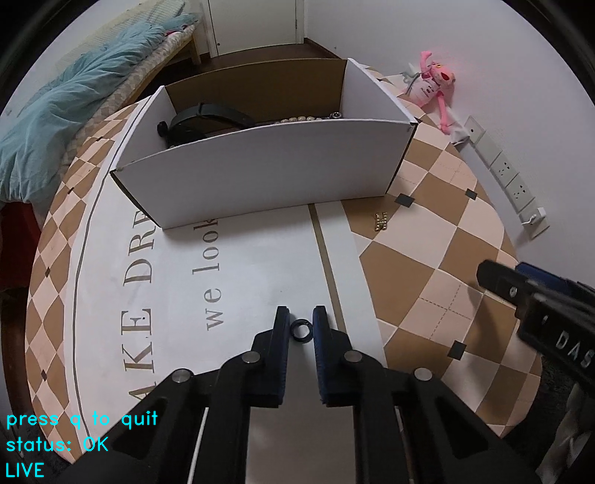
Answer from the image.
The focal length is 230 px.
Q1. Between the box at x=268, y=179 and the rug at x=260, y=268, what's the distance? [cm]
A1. 5.6 centimeters.

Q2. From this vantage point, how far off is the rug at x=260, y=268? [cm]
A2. 14.4 centimeters.

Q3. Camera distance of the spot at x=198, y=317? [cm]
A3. 13.0 centimeters.

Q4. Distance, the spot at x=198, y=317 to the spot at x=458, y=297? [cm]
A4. 17.9 centimeters.

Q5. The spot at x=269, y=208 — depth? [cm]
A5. 16.1 centimeters.

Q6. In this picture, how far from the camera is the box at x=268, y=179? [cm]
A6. 13.3 centimeters.

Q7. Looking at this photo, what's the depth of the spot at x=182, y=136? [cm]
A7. 15.5 centimeters.

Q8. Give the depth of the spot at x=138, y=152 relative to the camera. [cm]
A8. 11.6 centimeters.

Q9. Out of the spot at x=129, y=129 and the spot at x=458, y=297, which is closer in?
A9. The spot at x=458, y=297.

